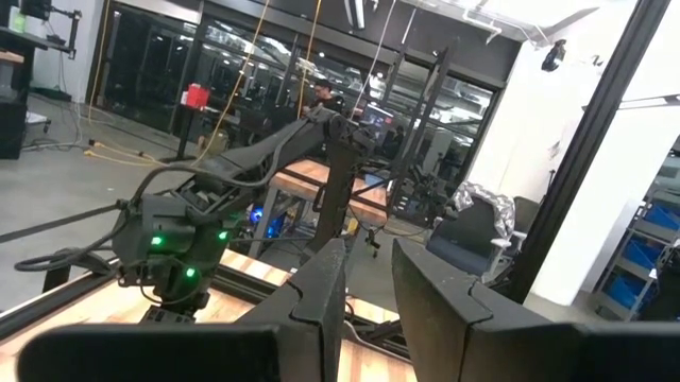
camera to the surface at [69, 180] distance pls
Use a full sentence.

The camera sees the surface at [69, 180] at a depth of 306 cm.

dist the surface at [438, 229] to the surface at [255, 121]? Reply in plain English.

Straight-line distance, the surface at [438, 229] to the surface at [255, 121]: 274 cm.

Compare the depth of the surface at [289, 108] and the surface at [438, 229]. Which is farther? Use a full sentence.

Between the surface at [289, 108] and the surface at [438, 229], the greater distance from the camera belongs to the surface at [289, 108].

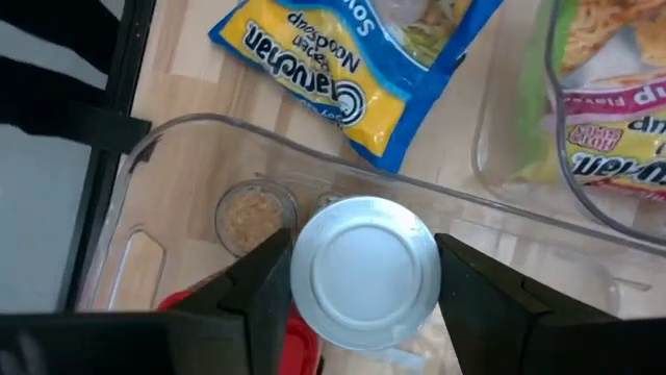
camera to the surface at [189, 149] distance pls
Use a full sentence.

The camera sees the surface at [189, 149] at a depth of 22 cm.

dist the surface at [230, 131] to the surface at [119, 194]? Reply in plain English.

Straight-line distance, the surface at [230, 131] to the surface at [119, 194]: 9 cm.

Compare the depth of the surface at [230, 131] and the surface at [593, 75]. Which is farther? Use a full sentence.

Between the surface at [230, 131] and the surface at [593, 75], the greater distance from the camera belongs to the surface at [230, 131].

